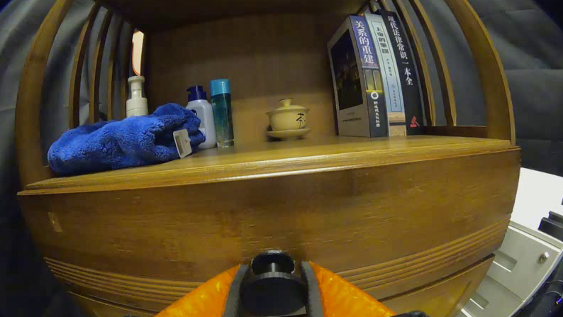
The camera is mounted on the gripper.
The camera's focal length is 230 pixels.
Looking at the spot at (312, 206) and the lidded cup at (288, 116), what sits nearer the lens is the spot at (312, 206).
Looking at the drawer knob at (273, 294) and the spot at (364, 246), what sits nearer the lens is the drawer knob at (273, 294).
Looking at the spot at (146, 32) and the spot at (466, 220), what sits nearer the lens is the spot at (466, 220).
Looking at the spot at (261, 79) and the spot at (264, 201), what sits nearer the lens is the spot at (264, 201).
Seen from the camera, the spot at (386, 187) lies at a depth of 6.1 in.
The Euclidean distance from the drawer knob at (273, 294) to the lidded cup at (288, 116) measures 14.6 in.
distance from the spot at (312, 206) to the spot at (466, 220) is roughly 6.4 in
